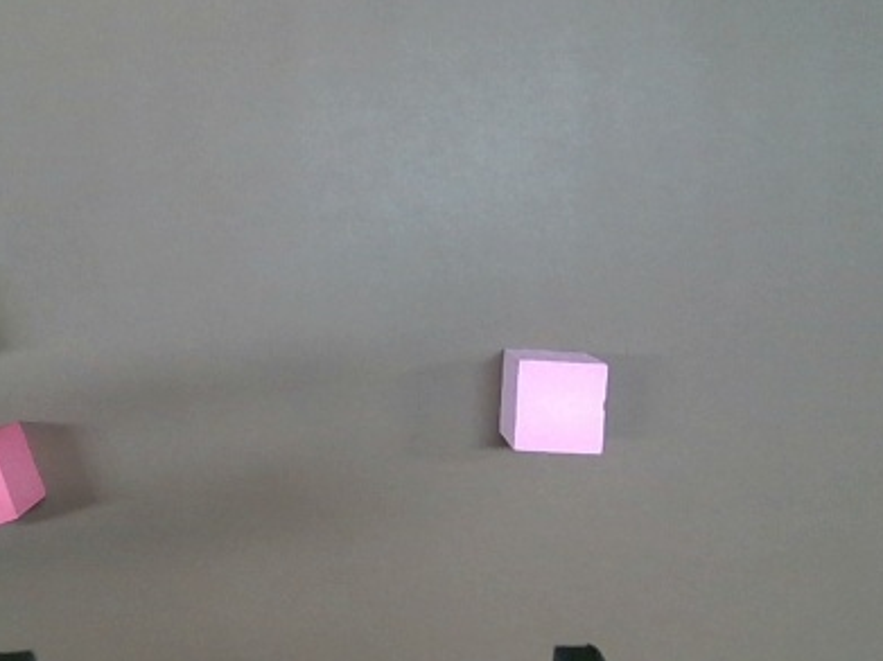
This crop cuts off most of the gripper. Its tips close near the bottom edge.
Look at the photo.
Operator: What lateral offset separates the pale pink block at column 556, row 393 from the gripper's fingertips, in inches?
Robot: right by 5.7 in
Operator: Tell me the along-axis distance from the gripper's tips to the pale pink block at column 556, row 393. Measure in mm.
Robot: ~409 mm
